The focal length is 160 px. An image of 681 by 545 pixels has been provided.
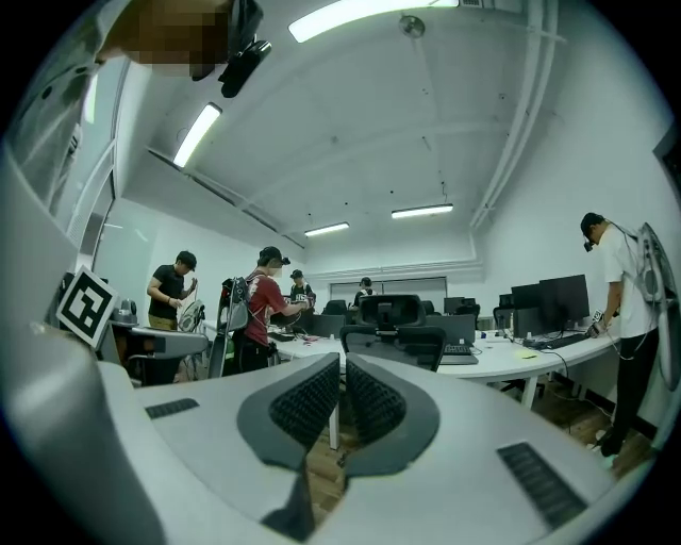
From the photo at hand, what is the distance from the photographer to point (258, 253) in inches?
158.75

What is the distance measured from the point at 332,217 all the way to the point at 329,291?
2377 millimetres

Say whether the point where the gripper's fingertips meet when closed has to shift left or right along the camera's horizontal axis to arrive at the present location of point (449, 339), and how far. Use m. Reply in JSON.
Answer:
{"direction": "right", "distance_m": 0.917}

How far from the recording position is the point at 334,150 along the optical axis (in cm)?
229.3

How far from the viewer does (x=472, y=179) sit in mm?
2438

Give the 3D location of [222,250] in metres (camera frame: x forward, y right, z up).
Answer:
(3.149, -2.696, 0.479)

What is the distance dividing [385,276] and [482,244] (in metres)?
2.67

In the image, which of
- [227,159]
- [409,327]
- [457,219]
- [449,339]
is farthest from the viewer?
[457,219]

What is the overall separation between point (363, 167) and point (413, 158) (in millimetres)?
903

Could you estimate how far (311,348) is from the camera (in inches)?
48.36

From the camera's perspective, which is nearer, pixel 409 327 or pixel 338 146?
pixel 409 327

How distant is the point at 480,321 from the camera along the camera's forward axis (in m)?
3.03

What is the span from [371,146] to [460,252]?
3241 millimetres

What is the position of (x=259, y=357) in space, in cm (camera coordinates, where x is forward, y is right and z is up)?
(98.9, -58.6, -60.6)

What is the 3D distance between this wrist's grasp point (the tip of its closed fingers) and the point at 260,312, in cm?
114.1

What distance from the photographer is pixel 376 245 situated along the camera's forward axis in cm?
452.2

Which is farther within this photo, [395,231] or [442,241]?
[395,231]

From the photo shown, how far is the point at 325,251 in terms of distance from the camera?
5.28m

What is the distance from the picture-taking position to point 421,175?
104.05 inches

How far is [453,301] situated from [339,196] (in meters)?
3.54

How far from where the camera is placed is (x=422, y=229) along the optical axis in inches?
155.77

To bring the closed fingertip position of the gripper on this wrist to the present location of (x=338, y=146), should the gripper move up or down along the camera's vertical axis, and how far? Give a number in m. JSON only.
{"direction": "up", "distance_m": 2.079}

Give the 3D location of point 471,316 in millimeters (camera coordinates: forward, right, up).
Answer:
(1094, 1078, -372)

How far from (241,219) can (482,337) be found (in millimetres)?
5037

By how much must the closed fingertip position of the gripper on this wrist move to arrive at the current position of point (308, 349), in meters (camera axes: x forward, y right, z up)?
(1.090, -0.263, -0.570)

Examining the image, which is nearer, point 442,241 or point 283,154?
point 283,154

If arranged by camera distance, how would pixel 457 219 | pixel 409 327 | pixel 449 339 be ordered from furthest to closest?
1. pixel 457 219
2. pixel 449 339
3. pixel 409 327
